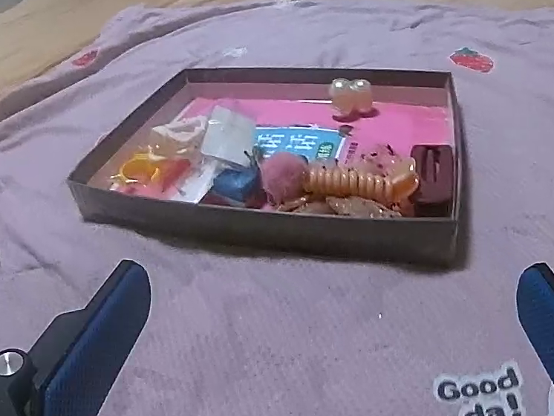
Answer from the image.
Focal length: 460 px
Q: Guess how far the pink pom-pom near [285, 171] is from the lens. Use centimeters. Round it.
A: It's roughly 32 centimeters from the lens.
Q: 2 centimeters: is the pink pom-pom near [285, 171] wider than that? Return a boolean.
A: True
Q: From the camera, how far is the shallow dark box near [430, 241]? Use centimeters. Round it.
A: 28 centimeters from the camera.
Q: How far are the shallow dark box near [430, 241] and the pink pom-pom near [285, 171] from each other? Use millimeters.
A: Just about 113 millimeters.
